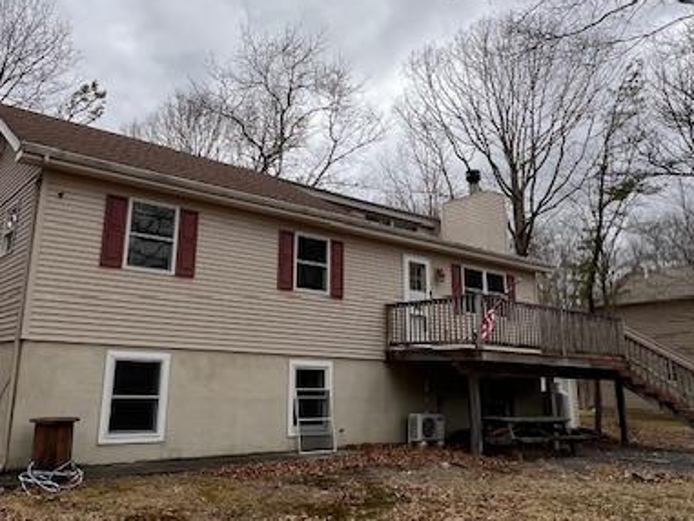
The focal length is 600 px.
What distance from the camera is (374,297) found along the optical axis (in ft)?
44.1

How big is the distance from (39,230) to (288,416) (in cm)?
564

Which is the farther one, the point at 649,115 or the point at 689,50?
the point at 649,115

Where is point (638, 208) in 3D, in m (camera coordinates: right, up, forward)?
(11.47, 2.13, 24.95)

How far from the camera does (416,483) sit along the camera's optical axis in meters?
8.96

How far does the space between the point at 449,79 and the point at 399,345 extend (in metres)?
12.1

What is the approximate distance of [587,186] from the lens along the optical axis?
887 inches

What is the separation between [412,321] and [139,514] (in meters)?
7.81

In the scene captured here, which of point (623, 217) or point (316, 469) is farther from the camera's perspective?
point (623, 217)

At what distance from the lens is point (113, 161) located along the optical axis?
993cm

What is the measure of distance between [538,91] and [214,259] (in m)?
14.7

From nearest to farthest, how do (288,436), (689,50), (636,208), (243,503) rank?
(243,503), (689,50), (288,436), (636,208)

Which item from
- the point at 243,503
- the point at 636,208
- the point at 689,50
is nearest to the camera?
the point at 243,503

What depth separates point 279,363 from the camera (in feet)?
37.7

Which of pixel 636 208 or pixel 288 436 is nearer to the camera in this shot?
pixel 288 436

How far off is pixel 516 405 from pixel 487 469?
6.03m

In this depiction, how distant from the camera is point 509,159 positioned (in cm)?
2169

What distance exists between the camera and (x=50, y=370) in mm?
8664

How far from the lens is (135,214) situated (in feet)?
32.7

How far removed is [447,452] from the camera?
12.2 m

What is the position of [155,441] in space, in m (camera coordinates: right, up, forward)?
(-3.10, -2.90, 9.59)

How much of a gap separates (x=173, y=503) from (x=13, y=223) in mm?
5824

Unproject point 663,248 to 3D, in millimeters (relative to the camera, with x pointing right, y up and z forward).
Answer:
(16980, 743, 34235)
